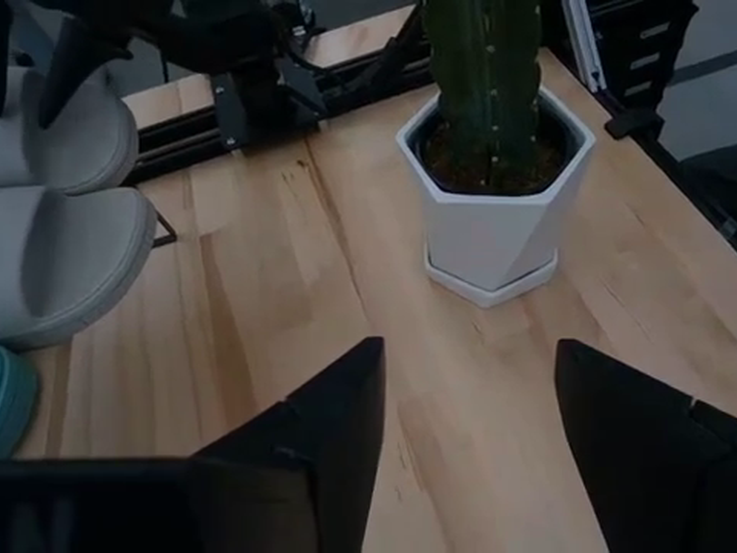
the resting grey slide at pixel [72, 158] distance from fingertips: 351 millimeters
